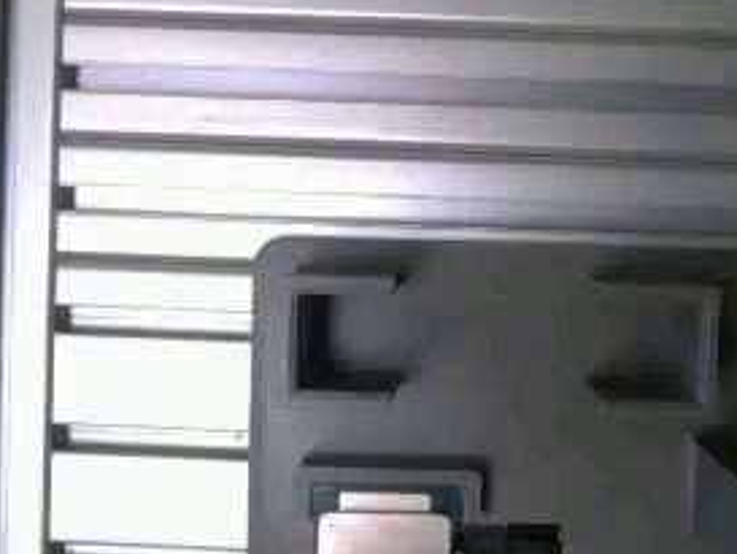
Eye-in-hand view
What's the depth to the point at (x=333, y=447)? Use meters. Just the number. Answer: 0.349
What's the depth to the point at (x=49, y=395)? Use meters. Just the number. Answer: 0.363
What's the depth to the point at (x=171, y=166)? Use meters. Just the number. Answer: 0.354
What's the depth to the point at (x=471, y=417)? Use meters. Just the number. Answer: 0.345
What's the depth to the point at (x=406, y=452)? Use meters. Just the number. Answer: 0.347
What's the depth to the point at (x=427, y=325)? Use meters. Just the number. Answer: 0.344
